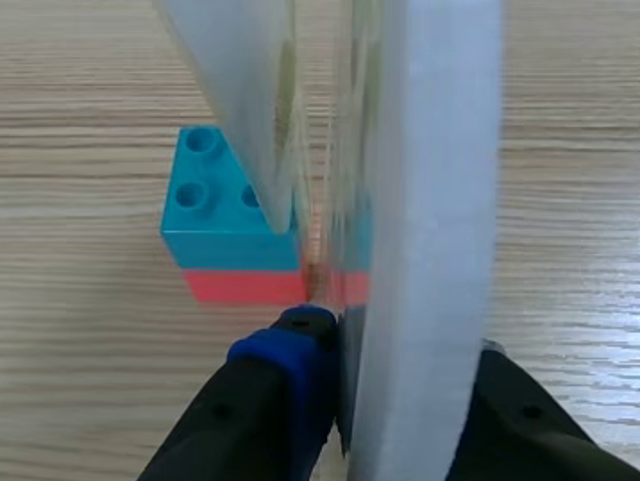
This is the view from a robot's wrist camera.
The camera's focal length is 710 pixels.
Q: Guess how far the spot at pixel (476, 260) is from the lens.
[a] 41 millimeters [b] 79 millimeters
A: [b]
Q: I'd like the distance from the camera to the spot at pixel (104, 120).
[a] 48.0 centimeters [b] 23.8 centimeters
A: [b]
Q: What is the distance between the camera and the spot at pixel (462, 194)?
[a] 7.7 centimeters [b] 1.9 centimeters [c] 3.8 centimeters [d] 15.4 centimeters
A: [a]
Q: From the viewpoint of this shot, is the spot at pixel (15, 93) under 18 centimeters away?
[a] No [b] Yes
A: [a]
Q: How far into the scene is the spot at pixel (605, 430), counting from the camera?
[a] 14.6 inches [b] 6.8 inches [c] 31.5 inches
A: [b]
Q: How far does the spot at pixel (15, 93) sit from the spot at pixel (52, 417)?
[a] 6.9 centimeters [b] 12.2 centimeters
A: [b]
